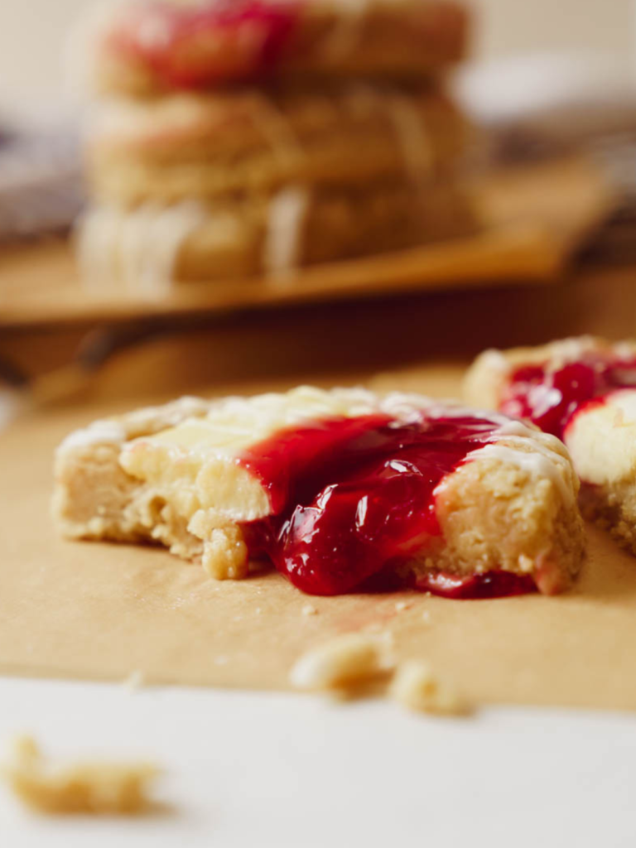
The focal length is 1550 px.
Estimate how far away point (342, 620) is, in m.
0.210
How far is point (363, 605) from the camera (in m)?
0.214
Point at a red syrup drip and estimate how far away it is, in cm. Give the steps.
Position in the image: (363, 502)
Edges: (244, 525), (532, 584)
Span in pixels = √((532 − 244)² + (584 − 525)²) = 294 px
Physical span ≈ 4.2 cm
Depth = focal length × physical span / span in pixels = 1550 × 4.2 / 294 = 22.1 cm
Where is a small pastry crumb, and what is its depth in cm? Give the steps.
Position in the image: (342, 663)
Edges: (289, 676), (387, 650)
Span in pixels = √((387 − 289)² + (676 − 650)²) = 101 px
Physical span ≈ 1.3 cm
Depth = focal length × physical span / span in pixels = 1550 × 1.3 / 101 = 20.0 cm
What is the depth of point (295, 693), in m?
0.193
